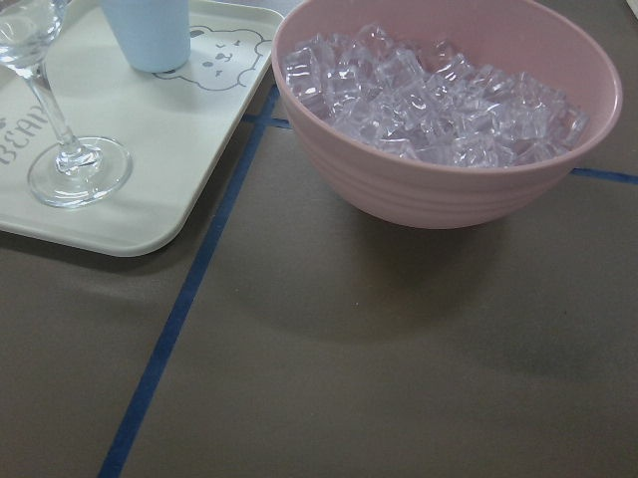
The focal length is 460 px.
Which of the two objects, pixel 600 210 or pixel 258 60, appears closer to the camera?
pixel 600 210

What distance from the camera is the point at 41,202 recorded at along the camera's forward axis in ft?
1.041

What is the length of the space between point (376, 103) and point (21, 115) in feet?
0.947

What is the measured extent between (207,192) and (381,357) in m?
0.166

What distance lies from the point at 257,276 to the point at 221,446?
100mm

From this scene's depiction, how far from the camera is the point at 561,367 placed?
258 mm

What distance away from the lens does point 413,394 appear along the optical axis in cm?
24.6

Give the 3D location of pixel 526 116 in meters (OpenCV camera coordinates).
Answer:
(0.129, -0.078, 0.288)

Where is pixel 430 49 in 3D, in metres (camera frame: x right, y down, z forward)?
(0.084, -0.146, 0.351)

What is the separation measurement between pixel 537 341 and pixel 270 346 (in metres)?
0.153

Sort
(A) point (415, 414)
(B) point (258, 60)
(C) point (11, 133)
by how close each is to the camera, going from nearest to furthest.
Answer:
(A) point (415, 414)
(C) point (11, 133)
(B) point (258, 60)

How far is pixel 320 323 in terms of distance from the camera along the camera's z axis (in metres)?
0.270

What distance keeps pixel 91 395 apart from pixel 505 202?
237mm

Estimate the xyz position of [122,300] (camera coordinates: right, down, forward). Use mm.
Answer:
(-117, 35, 275)

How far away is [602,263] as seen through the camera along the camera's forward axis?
30.3cm

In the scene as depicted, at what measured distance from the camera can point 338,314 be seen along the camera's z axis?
0.274m

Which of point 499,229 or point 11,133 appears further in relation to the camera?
point 11,133

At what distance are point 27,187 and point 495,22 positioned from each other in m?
0.354

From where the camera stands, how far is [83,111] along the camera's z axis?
378 mm

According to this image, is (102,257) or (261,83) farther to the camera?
(261,83)

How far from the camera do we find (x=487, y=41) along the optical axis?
340 mm

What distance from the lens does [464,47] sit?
0.348 metres

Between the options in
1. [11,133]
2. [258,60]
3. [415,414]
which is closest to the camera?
[415,414]
